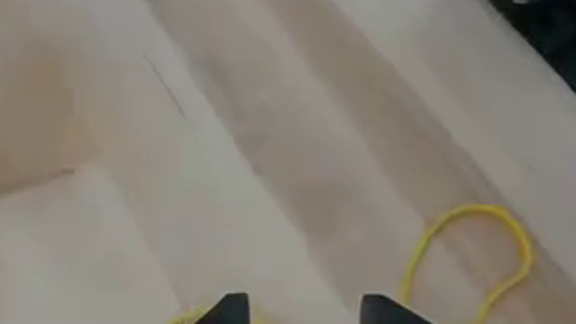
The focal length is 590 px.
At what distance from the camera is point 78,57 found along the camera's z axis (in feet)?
0.717

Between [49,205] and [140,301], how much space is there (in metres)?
0.045

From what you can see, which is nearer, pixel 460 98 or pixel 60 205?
pixel 60 205

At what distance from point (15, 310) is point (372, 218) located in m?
0.119

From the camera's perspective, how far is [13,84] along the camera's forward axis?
0.208m

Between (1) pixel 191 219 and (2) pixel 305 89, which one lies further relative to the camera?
(2) pixel 305 89

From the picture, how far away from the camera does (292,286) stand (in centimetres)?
18.6

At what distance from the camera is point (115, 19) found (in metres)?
0.231

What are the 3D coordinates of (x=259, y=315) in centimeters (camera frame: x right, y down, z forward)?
(-0.9, 4.8, 18.0)

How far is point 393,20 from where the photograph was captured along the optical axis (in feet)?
0.839

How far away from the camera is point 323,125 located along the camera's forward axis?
222 millimetres

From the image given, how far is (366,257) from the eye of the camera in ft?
0.645

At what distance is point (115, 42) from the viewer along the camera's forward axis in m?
0.225

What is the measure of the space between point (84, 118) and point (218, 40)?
0.202ft

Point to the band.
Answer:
(466, 257)

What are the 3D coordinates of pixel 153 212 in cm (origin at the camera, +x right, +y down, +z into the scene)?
(-4.5, 1.7, 19.2)

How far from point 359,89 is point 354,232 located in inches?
2.42

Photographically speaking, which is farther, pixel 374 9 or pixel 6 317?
pixel 374 9
